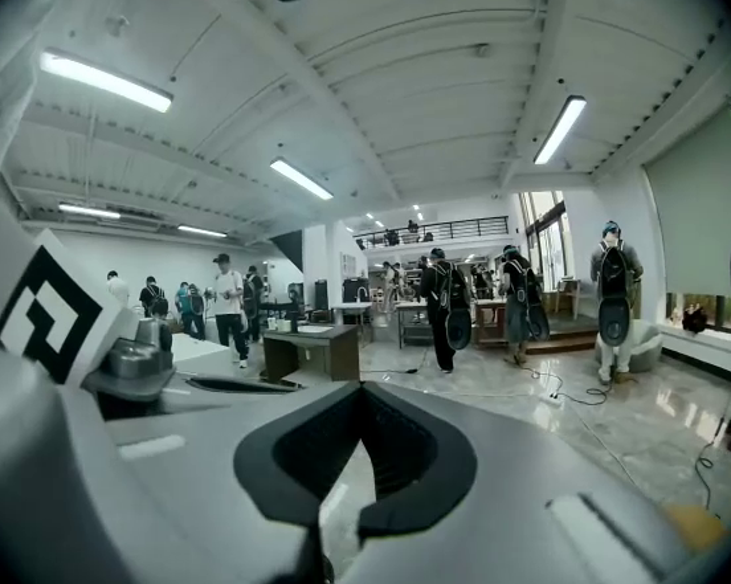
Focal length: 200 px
### What depth would a depth sensor at the camera report for the spot at (420, 188)? Answer in a sentence.
Relative to the camera, the spot at (420, 188) sits at a depth of 3.29 metres.

### Which object lies further away from the lens, the spot at (449, 184) or the spot at (184, 237)? Answer in a sentence.
Between the spot at (449, 184) and the spot at (184, 237), the one lying at greater depth is the spot at (184, 237).

### Is it the spot at (392, 378) or the spot at (419, 186) that's closer to the camera? Answer in a sentence.
Checking the spot at (392, 378) against the spot at (419, 186), the one with less depth is the spot at (392, 378).

### Judging from the image, how far is the spot at (449, 164) from the spot at (392, 378)? Answer in a sentence.
The distance of the spot at (449, 164) from the spot at (392, 378) is about 3.03 metres.

